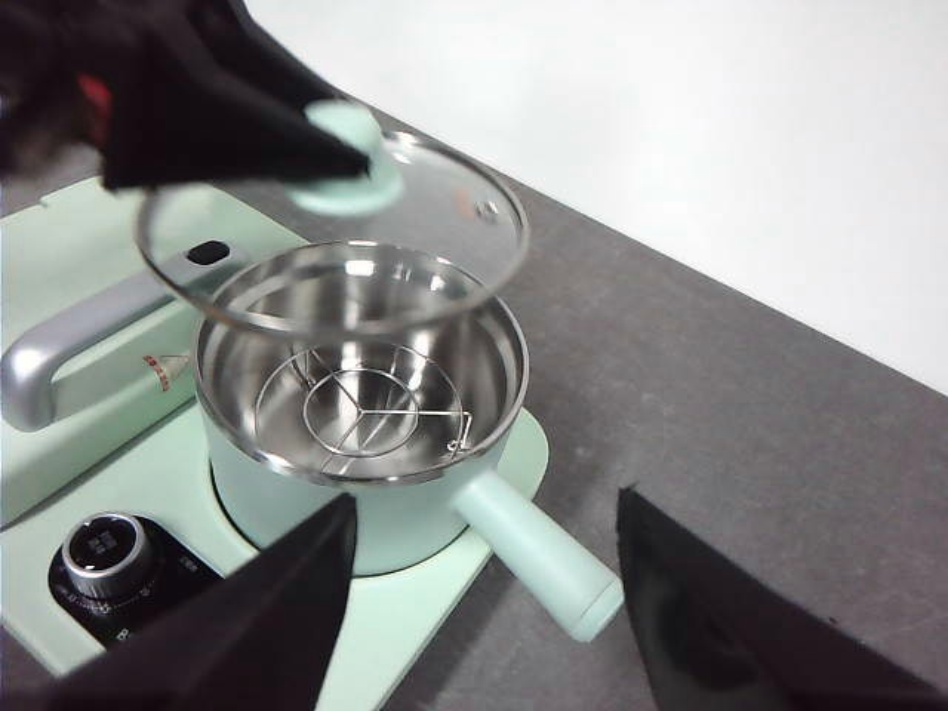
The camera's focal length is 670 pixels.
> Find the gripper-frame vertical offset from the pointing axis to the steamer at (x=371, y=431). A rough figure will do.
The gripper's vertical error to the steamer at (x=371, y=431), expressed in its own frame, is 11 centimetres down.
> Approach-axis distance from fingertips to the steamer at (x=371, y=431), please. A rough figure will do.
The gripper's remaining advance to be level with the steamer at (x=371, y=431) is 23 centimetres.
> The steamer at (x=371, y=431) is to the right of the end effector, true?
No
